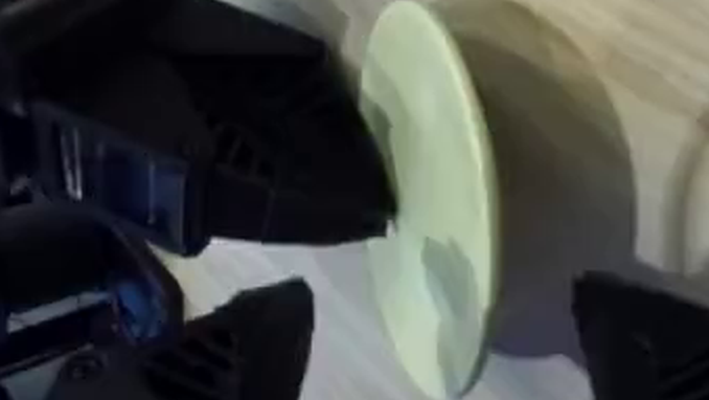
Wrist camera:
| the spot at (333,164) distance to camera | 9.8 inches |
| the spot at (576,260) to the spot at (333,164) straight line | 3.3 inches |
| camera range to the spot at (494,45) | 8.6 inches |
| the spot at (590,59) z-depth | 7.7 inches |
